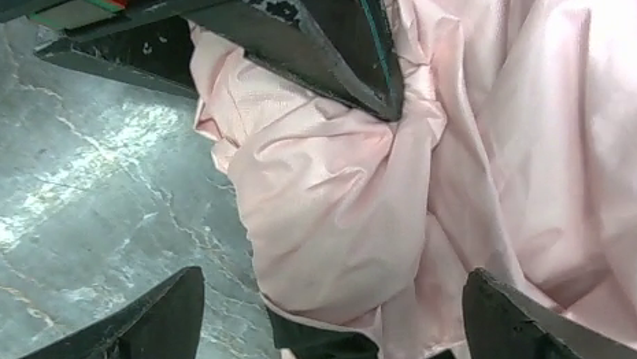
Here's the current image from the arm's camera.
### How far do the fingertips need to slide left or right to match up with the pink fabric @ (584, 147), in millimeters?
74 mm right.

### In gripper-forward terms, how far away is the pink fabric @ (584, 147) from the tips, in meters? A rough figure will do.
0.03 m.

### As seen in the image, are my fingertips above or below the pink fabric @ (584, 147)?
Below.

